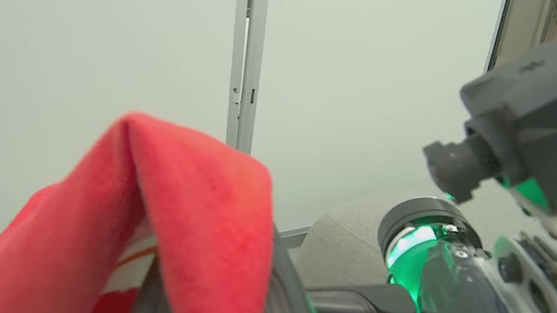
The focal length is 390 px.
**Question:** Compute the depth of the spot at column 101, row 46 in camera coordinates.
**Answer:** That's 69 cm.

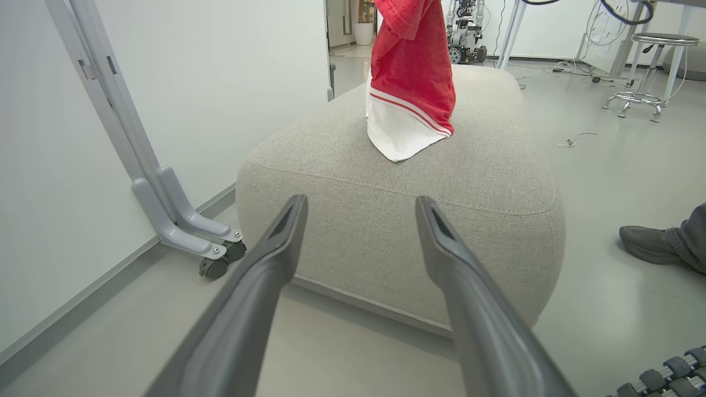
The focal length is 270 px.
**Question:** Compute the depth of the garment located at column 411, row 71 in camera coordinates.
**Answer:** That's 41 cm.

